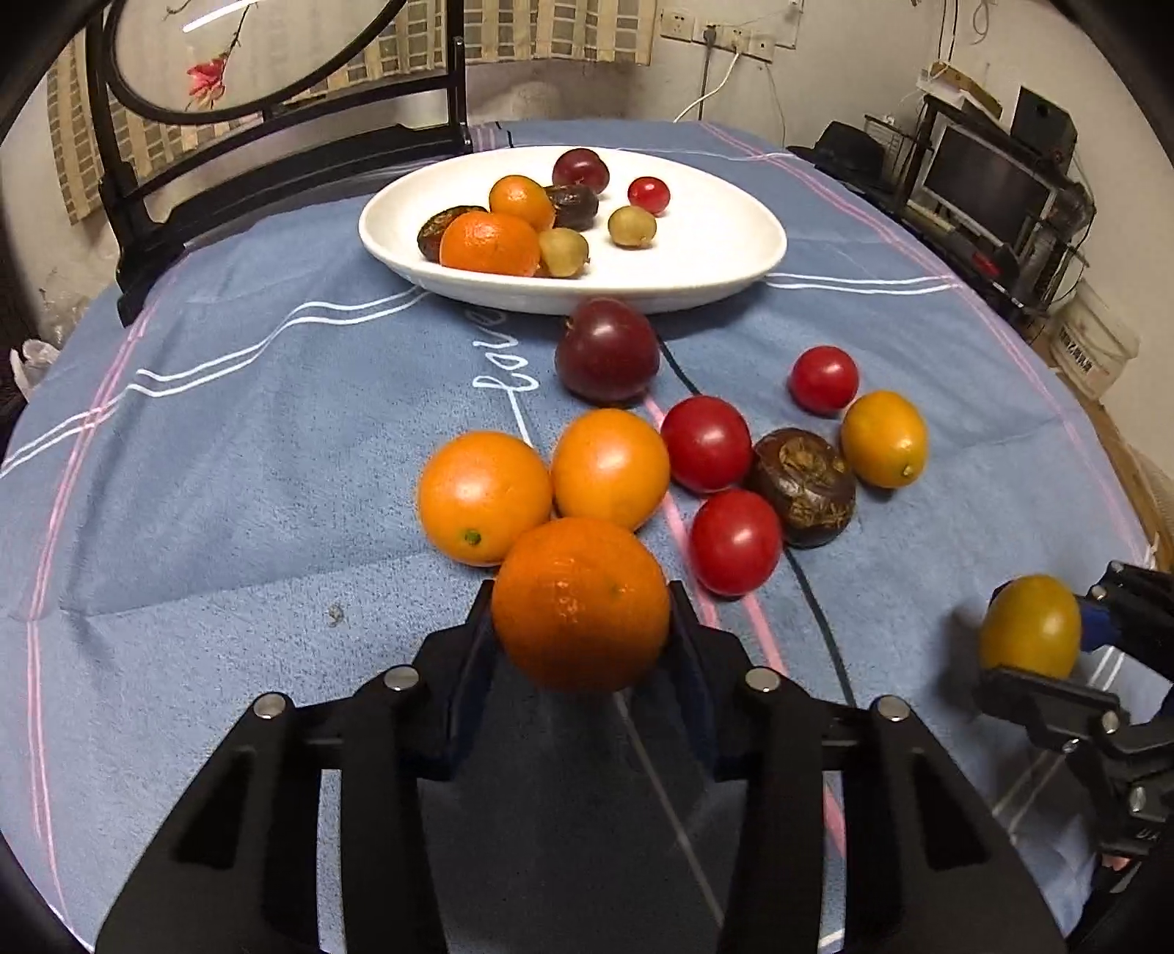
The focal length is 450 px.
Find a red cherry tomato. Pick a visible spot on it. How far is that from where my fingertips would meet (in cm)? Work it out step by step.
Where the fingertips would meet: pixel (579, 600), depth ≈ 13.1 cm
Red cherry tomato: pixel (735, 534), depth ≈ 11.6 cm
Forward = object depth - fingertip depth = 11.6 - 13.1 = -1.5 cm
Right of the fingertips ≈ 4.2 cm
Down from the fingertips ≈ -2.1 cm
Straight-line distance = √(forward² + right² + down²) = √((-1.5)² + 4.2² + (-2.1)²) = 4.9 cm
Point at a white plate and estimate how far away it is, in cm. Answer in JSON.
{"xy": [719, 240], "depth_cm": 25.5}
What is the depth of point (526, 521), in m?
0.11
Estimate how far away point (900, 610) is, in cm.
12.5
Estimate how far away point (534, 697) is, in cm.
10.9
